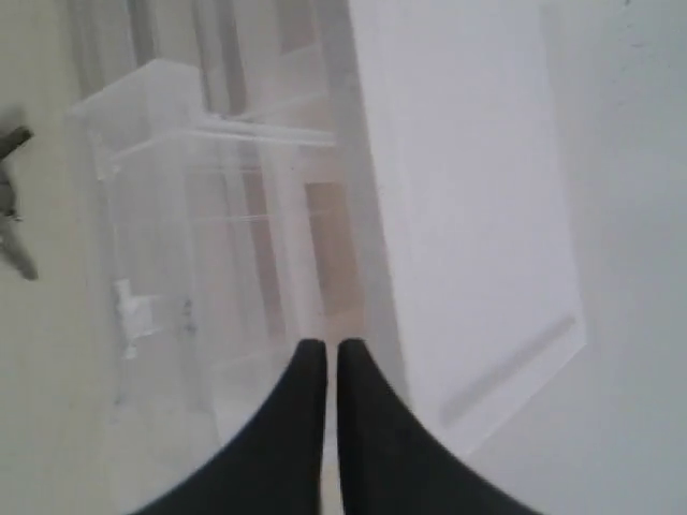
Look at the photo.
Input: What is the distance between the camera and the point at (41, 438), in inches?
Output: 13 inches
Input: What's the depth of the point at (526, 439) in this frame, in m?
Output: 0.54 meters
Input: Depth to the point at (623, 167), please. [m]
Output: 0.47 meters
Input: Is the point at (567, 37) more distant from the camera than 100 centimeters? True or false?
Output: False
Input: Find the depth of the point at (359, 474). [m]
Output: 0.07 meters
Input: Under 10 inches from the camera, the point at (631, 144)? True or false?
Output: False
